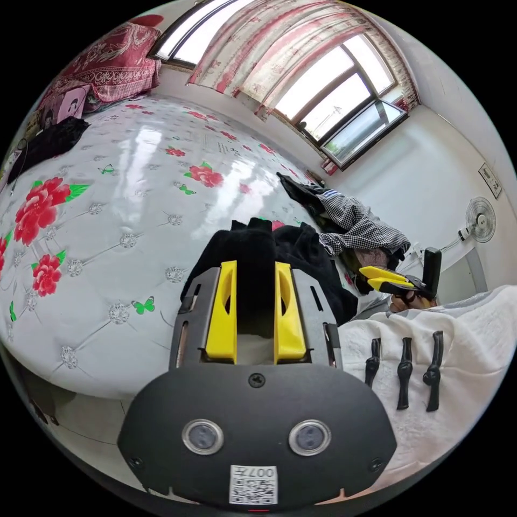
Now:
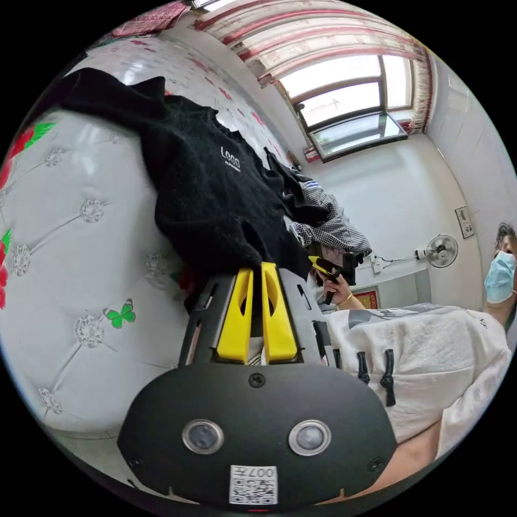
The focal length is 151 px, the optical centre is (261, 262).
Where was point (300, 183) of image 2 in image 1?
[318, 196]
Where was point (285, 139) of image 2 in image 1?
[300, 160]
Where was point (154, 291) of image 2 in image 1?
[172, 292]
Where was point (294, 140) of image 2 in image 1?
[308, 158]
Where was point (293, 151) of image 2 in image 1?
[312, 168]
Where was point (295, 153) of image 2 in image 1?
[315, 170]
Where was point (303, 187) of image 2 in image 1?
[322, 198]
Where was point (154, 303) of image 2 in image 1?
[171, 300]
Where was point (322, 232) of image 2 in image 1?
[352, 237]
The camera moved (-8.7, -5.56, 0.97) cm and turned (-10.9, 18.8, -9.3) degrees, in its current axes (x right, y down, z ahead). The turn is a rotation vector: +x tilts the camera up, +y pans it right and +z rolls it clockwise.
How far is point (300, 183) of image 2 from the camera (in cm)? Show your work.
In image 1: (318, 196)
Lens distortion: too large to triangulate
Estimated depth ≈ 83.1 cm
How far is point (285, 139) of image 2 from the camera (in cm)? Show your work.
In image 1: (300, 160)
Lens distortion: too large to triangulate
Estimated depth ≈ 169.0 cm
